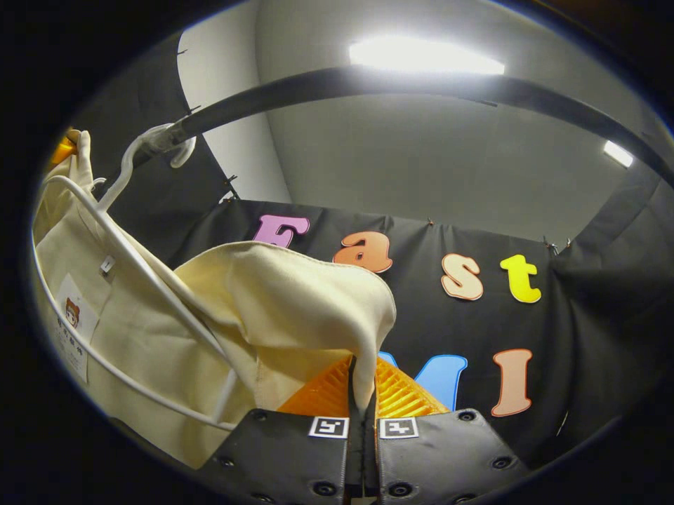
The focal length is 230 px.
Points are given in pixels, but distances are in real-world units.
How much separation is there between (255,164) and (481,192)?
2152 mm

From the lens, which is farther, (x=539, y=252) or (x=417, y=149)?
(x=417, y=149)

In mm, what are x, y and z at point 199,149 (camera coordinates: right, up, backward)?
(-747, 608, -901)

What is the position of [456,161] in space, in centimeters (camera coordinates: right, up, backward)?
(94.7, 85.7, -150.7)

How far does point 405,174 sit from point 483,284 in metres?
1.546

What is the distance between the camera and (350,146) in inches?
72.24

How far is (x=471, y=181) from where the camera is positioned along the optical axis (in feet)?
5.293

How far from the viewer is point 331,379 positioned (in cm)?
10.5

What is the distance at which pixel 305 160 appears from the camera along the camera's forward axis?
2.181 m

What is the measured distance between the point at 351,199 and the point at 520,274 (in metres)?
2.039

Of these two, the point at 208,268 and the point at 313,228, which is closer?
the point at 208,268

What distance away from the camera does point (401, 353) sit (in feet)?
1.793

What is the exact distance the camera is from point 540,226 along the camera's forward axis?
5.199 ft

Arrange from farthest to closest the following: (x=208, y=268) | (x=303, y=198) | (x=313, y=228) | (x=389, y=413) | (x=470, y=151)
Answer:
(x=303, y=198)
(x=470, y=151)
(x=313, y=228)
(x=208, y=268)
(x=389, y=413)

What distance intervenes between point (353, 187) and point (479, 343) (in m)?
2.101

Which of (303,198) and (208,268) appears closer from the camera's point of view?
(208,268)

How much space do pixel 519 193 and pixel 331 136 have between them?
5.874 ft

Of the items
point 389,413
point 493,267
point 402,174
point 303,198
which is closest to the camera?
point 389,413

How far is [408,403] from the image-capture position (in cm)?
8.0

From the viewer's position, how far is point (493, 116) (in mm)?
958

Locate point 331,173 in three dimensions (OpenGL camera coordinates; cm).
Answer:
(-7.2, 93.5, -222.8)

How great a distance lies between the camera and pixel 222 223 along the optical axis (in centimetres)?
105.6

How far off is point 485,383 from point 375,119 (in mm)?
1935
